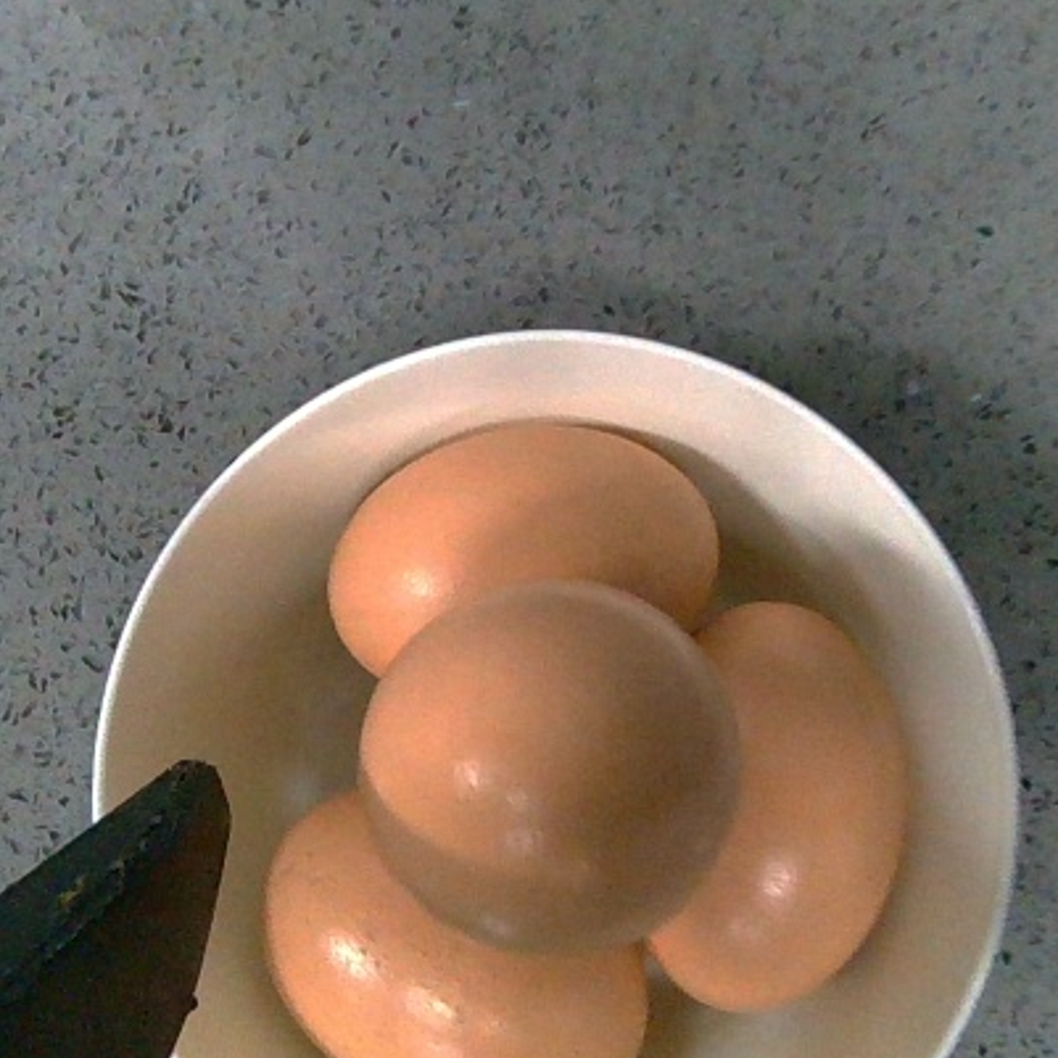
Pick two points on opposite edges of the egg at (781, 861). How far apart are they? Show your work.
Physical size ≈ 5.5 cm
Opposite edges: (757, 1009), (822, 616)
Apparent size = √((822 − 757)² + (1009 − 616)²) = 398 px
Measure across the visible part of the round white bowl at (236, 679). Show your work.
Physical size ≈ 11.8 cm
Opposite edges: (96, 757), (1014, 757)
Apparent size = 1014 − 96 = 918 px
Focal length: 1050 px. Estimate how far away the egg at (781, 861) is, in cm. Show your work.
Depth = focal length × physical size / apparent size = 1050 × 5.5 / 398 = 14.5 cm
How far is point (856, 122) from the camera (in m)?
0.20
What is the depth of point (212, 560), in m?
0.14
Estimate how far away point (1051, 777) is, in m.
0.18
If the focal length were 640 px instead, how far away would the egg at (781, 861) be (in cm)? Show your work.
Depth = focal length × physical size / apparent size = 640 × 5.5 / 398 = 8.8 cm
